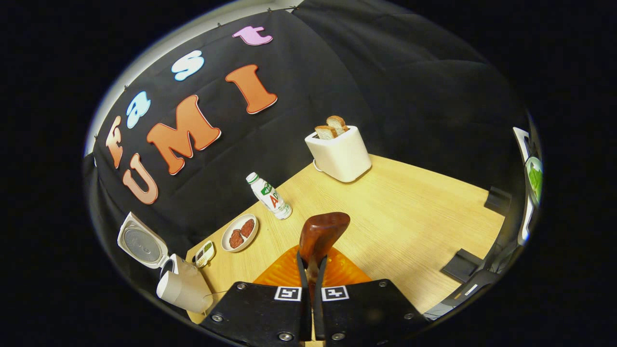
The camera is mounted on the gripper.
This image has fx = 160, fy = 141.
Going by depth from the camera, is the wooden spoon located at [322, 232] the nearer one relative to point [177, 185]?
Yes
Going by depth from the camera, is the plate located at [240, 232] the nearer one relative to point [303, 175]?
Yes
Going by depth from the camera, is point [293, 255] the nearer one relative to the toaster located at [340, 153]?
Yes
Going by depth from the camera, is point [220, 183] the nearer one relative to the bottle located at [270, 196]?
No
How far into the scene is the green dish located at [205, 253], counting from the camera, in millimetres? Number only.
487
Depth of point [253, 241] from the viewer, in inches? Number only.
17.5
